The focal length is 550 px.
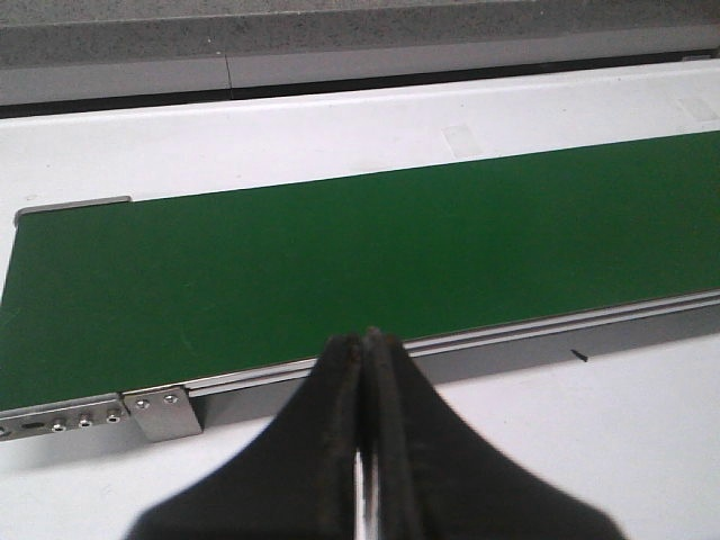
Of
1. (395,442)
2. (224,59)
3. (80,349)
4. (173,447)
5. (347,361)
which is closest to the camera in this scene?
(395,442)

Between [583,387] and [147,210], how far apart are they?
0.34m

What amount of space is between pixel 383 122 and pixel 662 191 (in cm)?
27.3

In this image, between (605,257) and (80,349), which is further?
(605,257)

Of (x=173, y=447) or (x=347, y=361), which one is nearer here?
(x=347, y=361)

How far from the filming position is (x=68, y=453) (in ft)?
1.17

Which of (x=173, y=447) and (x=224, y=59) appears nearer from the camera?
(x=173, y=447)

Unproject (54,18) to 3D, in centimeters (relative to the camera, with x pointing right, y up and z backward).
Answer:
(-27.3, 20.2, -49.6)

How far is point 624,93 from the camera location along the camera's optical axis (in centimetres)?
62.8

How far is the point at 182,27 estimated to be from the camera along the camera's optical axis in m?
0.51

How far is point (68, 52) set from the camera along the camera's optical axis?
1.691 ft

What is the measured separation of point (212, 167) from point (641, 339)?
0.40m

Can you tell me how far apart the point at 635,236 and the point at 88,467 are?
40.2 centimetres

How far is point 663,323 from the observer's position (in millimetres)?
438

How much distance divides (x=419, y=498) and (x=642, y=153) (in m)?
0.47

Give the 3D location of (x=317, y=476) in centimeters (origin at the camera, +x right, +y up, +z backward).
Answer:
(-0.5, -2.8, -6.7)

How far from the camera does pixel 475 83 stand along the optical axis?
628mm

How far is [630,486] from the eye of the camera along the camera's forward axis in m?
0.36

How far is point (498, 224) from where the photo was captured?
15.90 inches

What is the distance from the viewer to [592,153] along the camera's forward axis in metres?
0.46

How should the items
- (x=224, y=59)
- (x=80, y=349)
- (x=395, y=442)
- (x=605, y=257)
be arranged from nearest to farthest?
1. (x=395, y=442)
2. (x=80, y=349)
3. (x=605, y=257)
4. (x=224, y=59)

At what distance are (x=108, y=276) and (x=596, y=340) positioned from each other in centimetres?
35.5

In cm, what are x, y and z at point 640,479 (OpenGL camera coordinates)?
(18.2, -15.2, -36.1)
